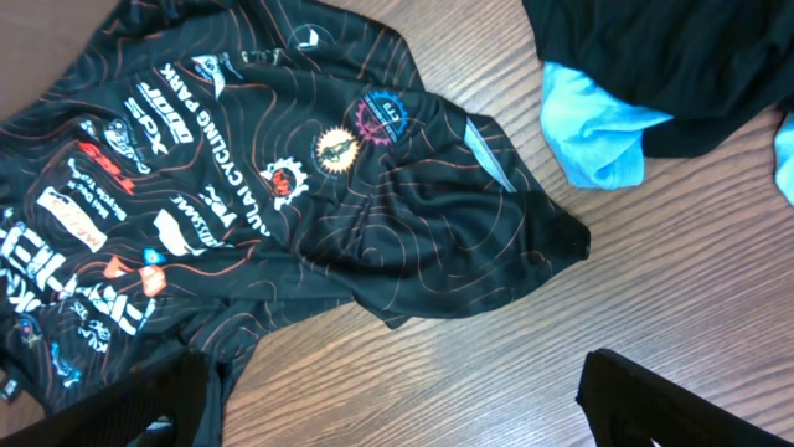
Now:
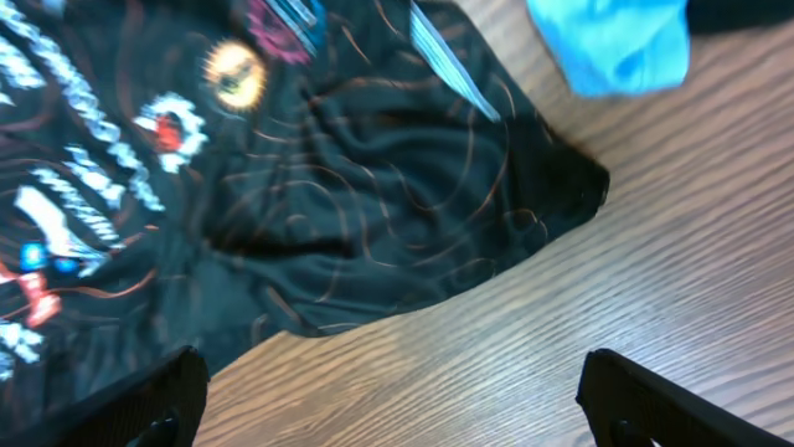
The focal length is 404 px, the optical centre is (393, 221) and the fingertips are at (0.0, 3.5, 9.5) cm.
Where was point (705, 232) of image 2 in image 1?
[661, 287]
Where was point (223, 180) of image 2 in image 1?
[319, 219]
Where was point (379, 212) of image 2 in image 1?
[430, 249]
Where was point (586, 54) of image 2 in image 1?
[577, 161]
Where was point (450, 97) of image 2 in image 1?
[486, 178]
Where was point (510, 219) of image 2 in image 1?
[525, 257]
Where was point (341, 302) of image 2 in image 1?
[400, 311]
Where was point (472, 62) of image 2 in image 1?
[502, 158]
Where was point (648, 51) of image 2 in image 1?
[617, 163]
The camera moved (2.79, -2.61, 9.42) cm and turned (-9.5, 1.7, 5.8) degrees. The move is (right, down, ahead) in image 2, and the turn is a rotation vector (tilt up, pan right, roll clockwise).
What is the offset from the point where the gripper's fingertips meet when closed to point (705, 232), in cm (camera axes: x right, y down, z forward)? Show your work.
Same point in image 1: (661, 287)
Lens distortion: small
Without the rotation = (661, 287) rotated by (9.5, -1.7, -5.8) degrees = (644, 193)
Shift in x = 644 − 705 = -61 px
Pixels from centre = 644 − 393 = 251 px
Depth = (focal length × move right − pixels from centre × move ahead) / shift = (404 × 2.79 − 251 × 9.42) / (-61) = (1127.16 − 2364.42) / (-61) = -1237.26 / (-61) = 20.3 cm
Right of the camera ≈ 15.9 cm
Down from the camera ≈ 0.6 cm
Offset = (right, down, depth) − fingertips = (15.9, 0.6, 20.3) − (0.0, 3.5, 9.5) = (15.9, -2.9, 10.8) cm
Between the fingers? no
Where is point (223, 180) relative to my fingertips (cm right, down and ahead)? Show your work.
Same point in image 1: (319, 219)
Lens distortion: small
Without the rotation = (319, 219) rotated by (9.5, -1.7, -5.8) degrees = (302, 160)
Shift in x = 302 − 223 = 79 px
Pixels from centre = 302 − 393 = -91 px
Depth = (focal length × move right − pixels from centre × move ahead) / shift = (404 × 2.79 − (-91) × 9.42) / 79 = (1127.16 − (-857.22)) / 79 = 1984.38 / 79 = 25.1 cm
Right of the camera = (x − centre x) × depth / focal length = (223 − 393) × 25.1 / 404 = -10.6 cm
Down from the camera = (y − centre y) × depth / focal length = (180 − 221) × 25.1 / 404 = -2.5 cm
Offset = (right, down, depth) − fingertips = (-10.6, -2.5, 25.1) − (0.0, 3.5, 9.5) = (-10.6, -6.0, 15.6) cm
Between the fingers? no
